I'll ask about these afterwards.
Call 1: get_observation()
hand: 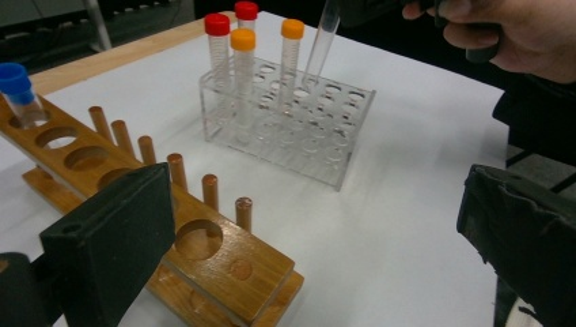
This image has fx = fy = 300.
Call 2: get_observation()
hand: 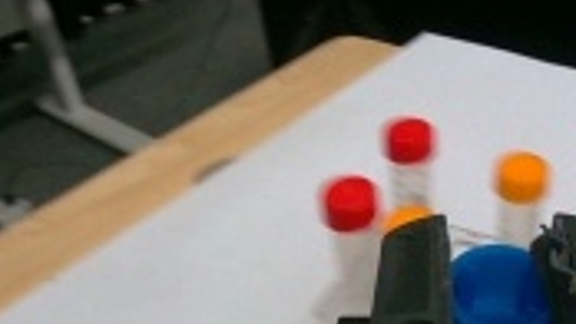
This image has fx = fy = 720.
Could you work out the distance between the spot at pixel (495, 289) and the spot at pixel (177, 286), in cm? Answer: I get 35.3 cm.
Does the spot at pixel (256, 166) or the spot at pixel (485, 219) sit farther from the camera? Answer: I think the spot at pixel (256, 166).
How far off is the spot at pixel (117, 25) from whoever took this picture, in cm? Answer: Depth: 254.2 cm.
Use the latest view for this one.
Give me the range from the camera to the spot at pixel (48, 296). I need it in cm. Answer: 43.3 cm, roughly.
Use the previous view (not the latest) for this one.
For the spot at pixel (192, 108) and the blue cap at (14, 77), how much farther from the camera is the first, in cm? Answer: by 19.9 cm
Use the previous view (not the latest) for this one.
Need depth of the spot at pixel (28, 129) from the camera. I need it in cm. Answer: That's 18.5 cm.
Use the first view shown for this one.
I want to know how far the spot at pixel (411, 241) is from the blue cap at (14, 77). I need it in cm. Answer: 29.8 cm or so.
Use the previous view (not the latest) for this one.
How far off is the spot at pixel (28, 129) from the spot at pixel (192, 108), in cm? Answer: It's about 19.0 cm.
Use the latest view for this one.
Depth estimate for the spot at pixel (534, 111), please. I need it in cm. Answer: Its depth is about 53.8 cm.
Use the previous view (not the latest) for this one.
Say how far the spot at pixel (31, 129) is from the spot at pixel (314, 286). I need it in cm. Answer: It comes to 21.7 cm.
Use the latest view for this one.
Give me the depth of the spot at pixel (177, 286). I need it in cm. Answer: Estimated at 42.5 cm.
